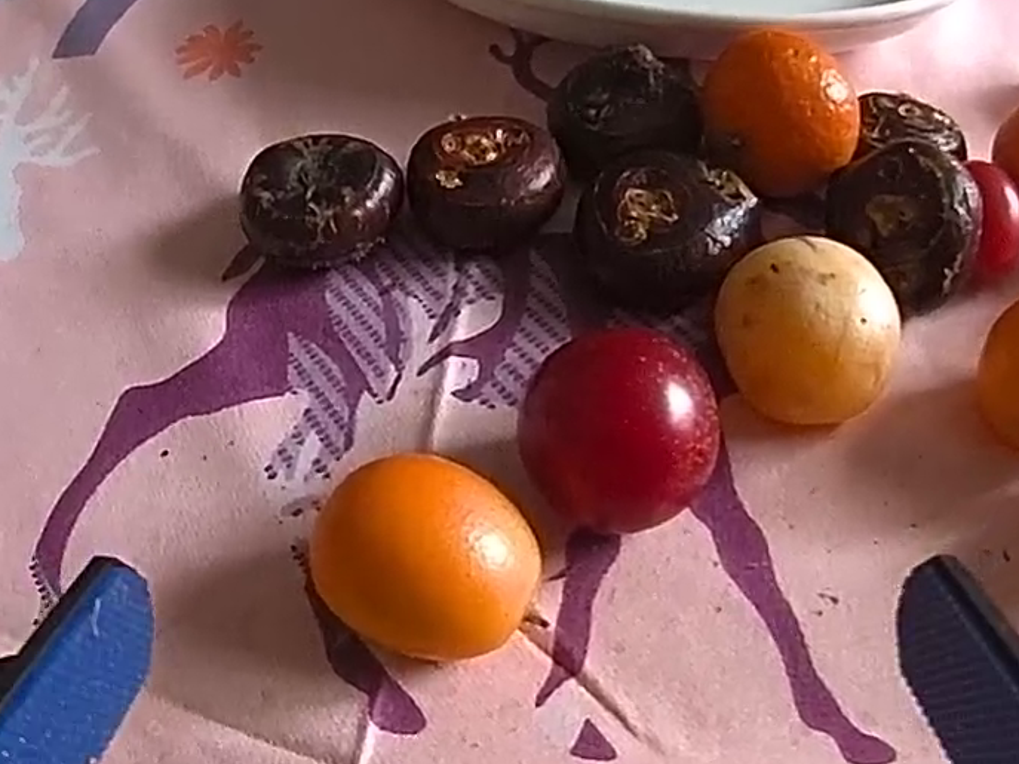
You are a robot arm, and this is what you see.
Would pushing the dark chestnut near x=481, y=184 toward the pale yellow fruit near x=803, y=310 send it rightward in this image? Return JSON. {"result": "yes"}
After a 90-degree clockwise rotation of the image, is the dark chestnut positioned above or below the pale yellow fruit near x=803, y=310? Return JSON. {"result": "above"}
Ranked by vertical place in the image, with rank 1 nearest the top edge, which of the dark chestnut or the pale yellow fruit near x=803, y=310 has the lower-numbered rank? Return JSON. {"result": "the dark chestnut"}
